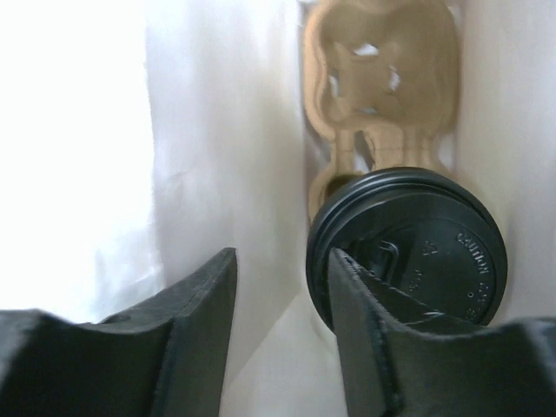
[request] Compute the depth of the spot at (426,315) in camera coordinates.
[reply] about 3.0 inches
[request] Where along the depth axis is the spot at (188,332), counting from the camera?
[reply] about 3.0 inches
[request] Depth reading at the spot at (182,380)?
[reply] about 2.8 inches
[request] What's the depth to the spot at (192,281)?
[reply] about 4.0 inches
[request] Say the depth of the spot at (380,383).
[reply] about 2.7 inches
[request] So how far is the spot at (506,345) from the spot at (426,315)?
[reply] about 1.6 inches
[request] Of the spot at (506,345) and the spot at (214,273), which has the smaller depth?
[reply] the spot at (506,345)
